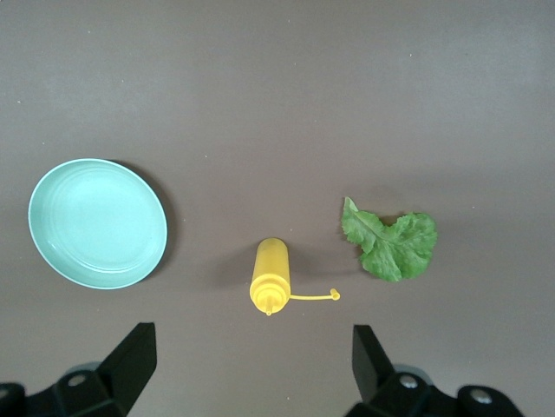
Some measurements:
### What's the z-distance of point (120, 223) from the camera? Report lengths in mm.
503

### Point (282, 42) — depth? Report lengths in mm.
449

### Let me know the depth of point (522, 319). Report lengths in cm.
56.0

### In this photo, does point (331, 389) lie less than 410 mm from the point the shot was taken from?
no

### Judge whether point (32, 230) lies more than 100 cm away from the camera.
no

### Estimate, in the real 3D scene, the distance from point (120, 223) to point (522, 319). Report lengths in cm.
67.1

